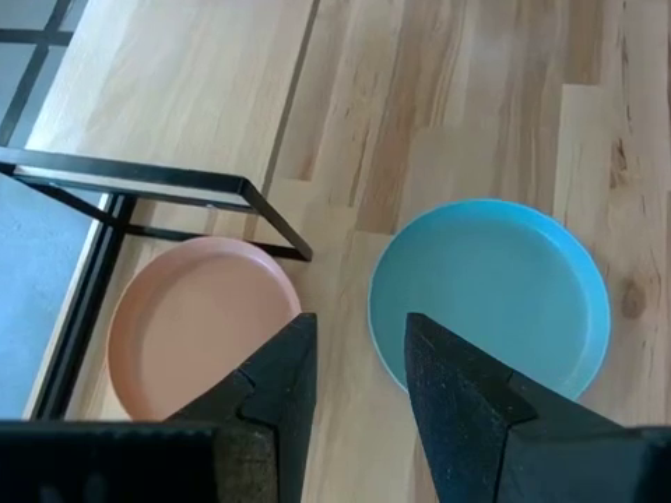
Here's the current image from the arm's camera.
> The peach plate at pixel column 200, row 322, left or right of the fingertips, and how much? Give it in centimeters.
12.9cm to the left
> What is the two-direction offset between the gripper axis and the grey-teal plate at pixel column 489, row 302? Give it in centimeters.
12.7cm to the right, 11.2cm down
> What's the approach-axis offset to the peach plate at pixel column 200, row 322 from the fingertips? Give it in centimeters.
28.3cm
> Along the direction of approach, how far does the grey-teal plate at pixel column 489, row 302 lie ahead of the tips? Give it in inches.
9.8in
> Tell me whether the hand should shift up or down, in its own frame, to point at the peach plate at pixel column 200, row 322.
down
